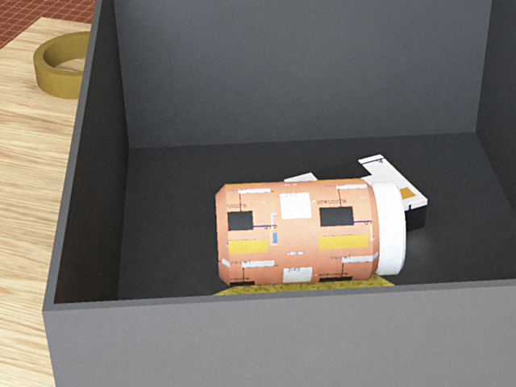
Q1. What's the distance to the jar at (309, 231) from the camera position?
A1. about 22 inches

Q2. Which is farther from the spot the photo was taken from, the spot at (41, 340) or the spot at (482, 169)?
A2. the spot at (482, 169)

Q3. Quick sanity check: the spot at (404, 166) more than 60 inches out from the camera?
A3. no

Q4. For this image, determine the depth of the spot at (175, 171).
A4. about 31 inches

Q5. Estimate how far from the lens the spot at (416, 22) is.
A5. about 31 inches

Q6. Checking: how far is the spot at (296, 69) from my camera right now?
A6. about 31 inches

